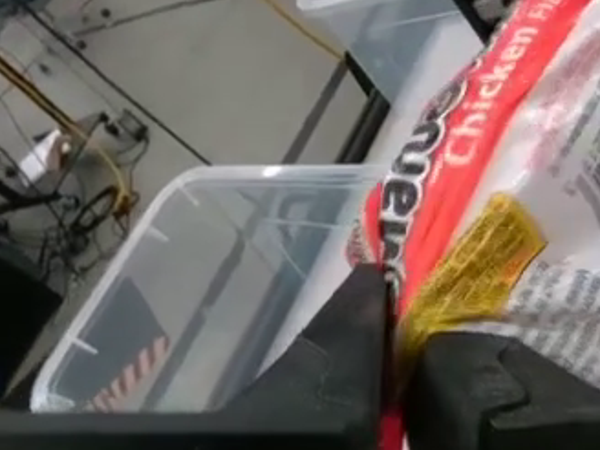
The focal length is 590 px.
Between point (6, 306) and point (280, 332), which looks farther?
point (6, 306)

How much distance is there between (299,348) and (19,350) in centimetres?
251.0

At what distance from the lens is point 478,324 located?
80 mm

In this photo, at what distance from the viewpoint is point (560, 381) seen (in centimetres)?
6.3

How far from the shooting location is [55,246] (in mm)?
2571

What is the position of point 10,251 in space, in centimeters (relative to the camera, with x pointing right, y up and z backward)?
(-110.9, -9.9, -234.6)

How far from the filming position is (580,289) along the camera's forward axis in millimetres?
85

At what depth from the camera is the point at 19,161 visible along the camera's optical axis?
3.061 metres

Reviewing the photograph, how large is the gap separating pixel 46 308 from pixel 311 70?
1.393 metres

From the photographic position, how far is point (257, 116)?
241.1 centimetres

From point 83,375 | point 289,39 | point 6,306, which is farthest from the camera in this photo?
point 289,39

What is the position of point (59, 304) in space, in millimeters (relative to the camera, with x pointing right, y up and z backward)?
(-930, -306, -2375)

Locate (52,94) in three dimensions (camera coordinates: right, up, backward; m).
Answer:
(-1.579, 0.840, -3.845)

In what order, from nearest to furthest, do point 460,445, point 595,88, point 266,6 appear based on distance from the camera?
point 460,445 < point 595,88 < point 266,6

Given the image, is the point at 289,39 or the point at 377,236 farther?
the point at 289,39

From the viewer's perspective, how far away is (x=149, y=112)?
9.741 feet

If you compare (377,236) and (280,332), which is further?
(280,332)

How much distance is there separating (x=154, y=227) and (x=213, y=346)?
4.10 inches

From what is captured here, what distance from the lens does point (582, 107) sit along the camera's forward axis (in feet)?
0.284

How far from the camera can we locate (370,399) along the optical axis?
0.062 metres

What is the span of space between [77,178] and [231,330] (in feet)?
8.730

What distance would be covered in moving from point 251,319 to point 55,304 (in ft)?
6.918
